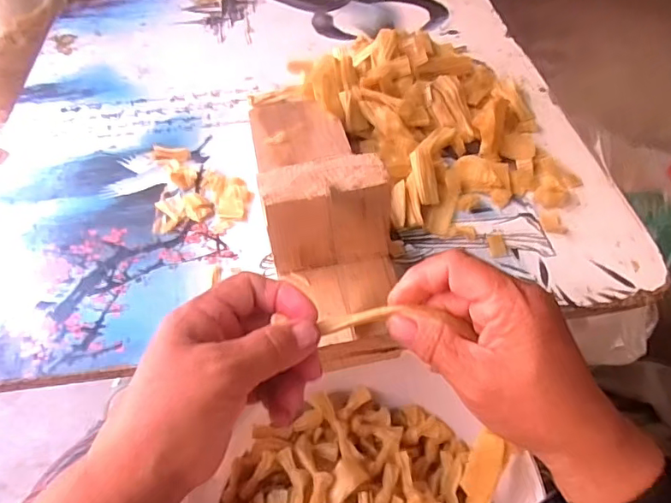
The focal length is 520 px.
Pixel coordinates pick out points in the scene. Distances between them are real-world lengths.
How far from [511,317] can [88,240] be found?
0.360 meters

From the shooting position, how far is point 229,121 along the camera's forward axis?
545mm

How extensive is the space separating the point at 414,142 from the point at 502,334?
0.284 metres

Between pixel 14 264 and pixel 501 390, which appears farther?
pixel 14 264

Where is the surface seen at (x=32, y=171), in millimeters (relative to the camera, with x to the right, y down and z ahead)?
(-294, -78, 504)

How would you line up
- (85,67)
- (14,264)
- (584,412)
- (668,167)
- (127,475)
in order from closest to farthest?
(127,475)
(584,412)
(14,264)
(85,67)
(668,167)

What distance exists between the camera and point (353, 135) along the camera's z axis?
0.492 metres

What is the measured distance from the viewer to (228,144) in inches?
20.43

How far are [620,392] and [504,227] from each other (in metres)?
0.513

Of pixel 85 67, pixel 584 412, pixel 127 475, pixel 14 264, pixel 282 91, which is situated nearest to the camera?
pixel 127 475

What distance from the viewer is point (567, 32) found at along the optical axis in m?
1.652

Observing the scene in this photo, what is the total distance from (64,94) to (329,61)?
0.307m

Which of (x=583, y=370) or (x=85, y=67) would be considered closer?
(x=583, y=370)

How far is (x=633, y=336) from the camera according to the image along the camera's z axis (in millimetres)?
719

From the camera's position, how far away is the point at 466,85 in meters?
0.548

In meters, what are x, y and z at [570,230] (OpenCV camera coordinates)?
(0.195, -0.017, 0.432)

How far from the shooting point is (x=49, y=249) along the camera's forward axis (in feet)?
1.449

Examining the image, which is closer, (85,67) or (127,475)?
(127,475)

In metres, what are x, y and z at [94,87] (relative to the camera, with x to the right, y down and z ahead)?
(-0.277, -0.188, 0.597)

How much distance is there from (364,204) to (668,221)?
2.477 ft

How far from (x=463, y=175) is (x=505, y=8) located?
1613 millimetres

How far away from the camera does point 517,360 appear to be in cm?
24.2

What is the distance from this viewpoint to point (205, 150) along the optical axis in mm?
519
